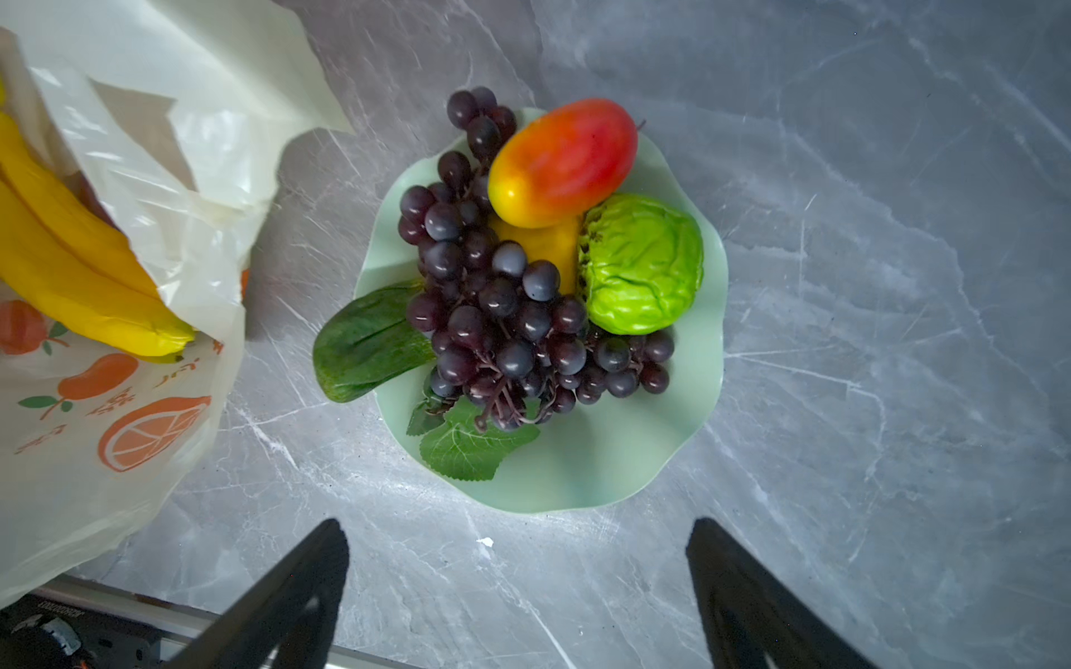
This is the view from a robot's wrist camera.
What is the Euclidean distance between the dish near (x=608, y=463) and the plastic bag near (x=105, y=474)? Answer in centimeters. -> 28.9 cm
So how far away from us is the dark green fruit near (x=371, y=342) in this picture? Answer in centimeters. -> 20.0 cm
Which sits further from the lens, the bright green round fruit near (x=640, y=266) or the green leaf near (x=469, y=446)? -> the green leaf
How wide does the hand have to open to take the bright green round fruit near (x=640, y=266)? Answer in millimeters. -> 60 mm
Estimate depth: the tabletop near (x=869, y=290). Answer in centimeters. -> 26.3 cm
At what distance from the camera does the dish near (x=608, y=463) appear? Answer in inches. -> 9.8 in
